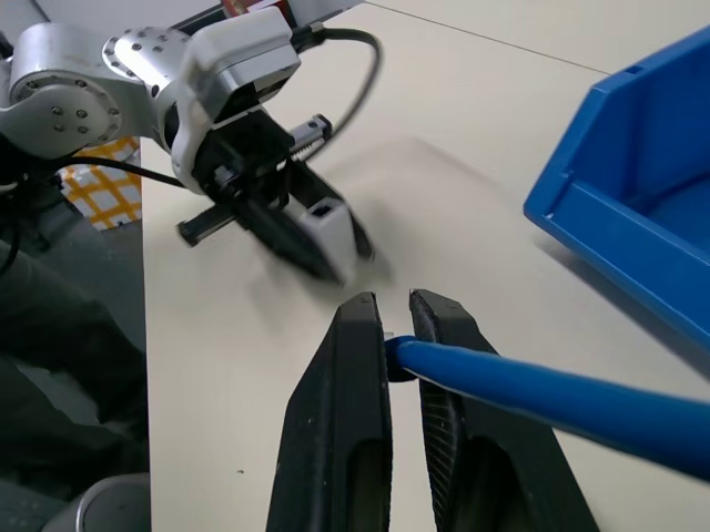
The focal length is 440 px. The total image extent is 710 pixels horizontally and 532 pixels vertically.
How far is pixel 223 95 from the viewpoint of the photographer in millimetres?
191

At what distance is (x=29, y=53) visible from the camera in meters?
0.24

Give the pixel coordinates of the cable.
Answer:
(534, 388)

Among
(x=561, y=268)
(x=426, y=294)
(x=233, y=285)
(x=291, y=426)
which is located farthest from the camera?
(x=233, y=285)

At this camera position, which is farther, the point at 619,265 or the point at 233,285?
the point at 233,285

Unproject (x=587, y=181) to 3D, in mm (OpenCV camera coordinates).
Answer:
(110, -39, 202)

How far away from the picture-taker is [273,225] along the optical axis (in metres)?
0.22

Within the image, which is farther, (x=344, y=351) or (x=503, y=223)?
(x=503, y=223)

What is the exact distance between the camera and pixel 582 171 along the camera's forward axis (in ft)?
0.65

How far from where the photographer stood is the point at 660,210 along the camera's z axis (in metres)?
0.22

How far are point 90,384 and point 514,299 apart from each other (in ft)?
2.97

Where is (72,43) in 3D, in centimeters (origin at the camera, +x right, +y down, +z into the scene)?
(-16.4, -13.1, 25.3)

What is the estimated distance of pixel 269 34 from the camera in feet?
0.62

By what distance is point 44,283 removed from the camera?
752 mm

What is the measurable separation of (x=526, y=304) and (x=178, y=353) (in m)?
0.20

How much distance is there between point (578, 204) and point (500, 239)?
0.06 metres

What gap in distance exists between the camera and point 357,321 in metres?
0.08

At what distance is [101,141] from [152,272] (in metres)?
0.10

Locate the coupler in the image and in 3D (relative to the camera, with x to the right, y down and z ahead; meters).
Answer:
(325, 233), at (-0.012, -0.016, 0.218)
